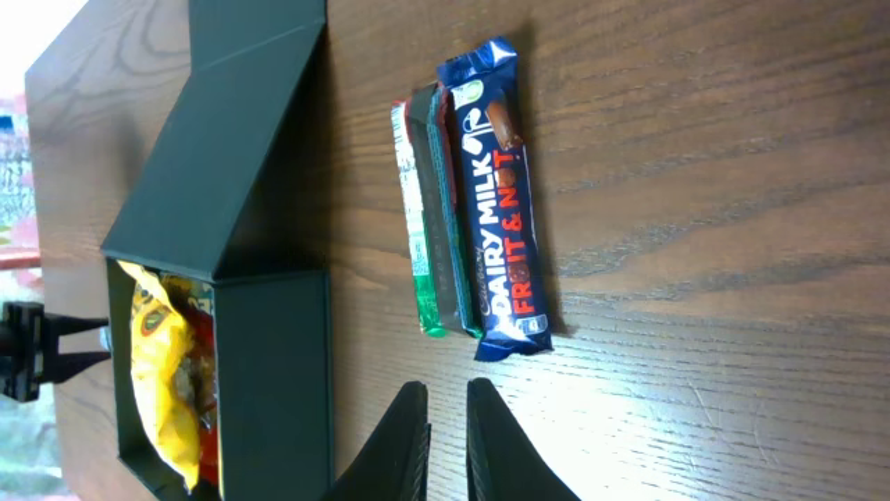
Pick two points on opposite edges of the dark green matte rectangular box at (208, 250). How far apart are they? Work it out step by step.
True size ≈ 15.0 cm
Endpoints: (103, 252), (285, 249)
Size in the image = √((285 − 103)² + (252 − 249)²) = 182 px
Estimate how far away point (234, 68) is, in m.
0.36
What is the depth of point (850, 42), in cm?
14.2
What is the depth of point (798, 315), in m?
0.15
